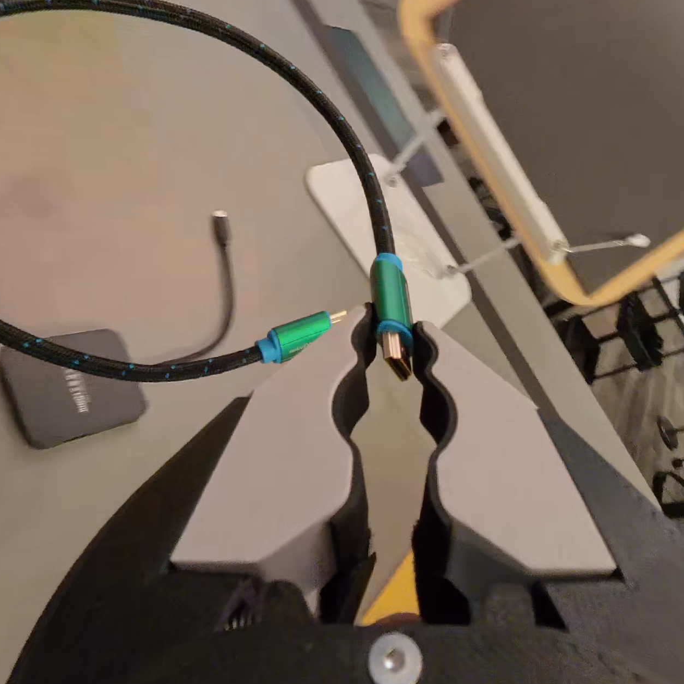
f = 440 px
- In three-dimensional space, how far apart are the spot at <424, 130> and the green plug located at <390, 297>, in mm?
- That's roughly 387 mm.
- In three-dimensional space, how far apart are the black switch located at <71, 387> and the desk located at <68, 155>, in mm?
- That's roughly 177 mm.
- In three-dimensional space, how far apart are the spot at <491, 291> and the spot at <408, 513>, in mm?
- That's roughly 374 mm.
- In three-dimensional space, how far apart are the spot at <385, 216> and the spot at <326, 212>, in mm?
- That's roughly 344 mm.
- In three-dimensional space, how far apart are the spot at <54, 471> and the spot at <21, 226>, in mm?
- That's roughly 157 mm.
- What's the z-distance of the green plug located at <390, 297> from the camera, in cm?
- 13.1 cm.
